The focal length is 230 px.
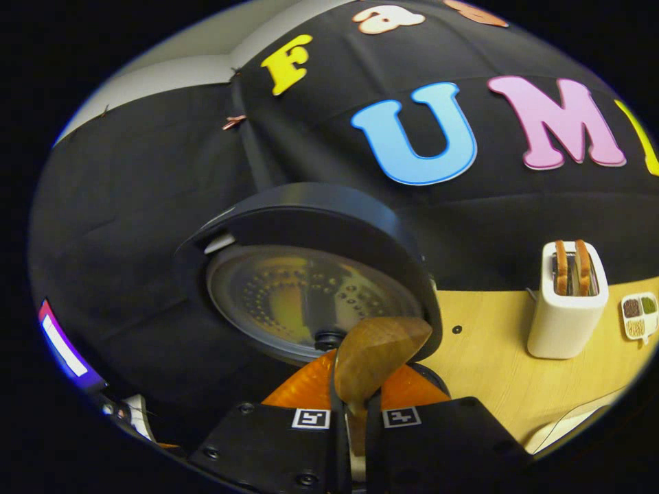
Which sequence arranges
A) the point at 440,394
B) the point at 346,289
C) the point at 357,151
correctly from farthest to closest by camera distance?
the point at 357,151 > the point at 346,289 > the point at 440,394

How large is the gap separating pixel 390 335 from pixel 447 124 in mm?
550

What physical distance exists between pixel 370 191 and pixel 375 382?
61.3 centimetres

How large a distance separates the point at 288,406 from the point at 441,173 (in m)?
0.570

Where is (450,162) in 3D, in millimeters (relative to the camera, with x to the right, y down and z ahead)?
(287, -237, 438)

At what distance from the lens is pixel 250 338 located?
24.6 cm

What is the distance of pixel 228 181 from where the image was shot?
871 mm

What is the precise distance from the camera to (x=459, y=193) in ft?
1.532

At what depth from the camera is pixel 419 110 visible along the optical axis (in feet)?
1.340

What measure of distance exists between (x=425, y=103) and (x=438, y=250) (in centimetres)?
46.4

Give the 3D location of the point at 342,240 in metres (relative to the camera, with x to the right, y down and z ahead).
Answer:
(0.006, -0.004, 0.106)

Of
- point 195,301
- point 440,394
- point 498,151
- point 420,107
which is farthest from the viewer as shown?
point 420,107

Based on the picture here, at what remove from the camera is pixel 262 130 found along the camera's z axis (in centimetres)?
69.2

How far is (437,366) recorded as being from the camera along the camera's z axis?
32.6 centimetres

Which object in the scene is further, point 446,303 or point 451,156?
point 446,303

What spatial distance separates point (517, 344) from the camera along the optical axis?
26.0 centimetres

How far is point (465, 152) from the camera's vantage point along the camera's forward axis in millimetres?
403

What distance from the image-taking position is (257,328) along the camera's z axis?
23.5cm

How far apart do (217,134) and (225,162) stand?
0.547 ft

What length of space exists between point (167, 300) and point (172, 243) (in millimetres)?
277

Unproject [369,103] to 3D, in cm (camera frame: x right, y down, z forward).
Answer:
(9.7, -45.5, 47.8)

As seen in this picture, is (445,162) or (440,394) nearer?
(440,394)

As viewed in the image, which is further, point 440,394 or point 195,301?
point 195,301
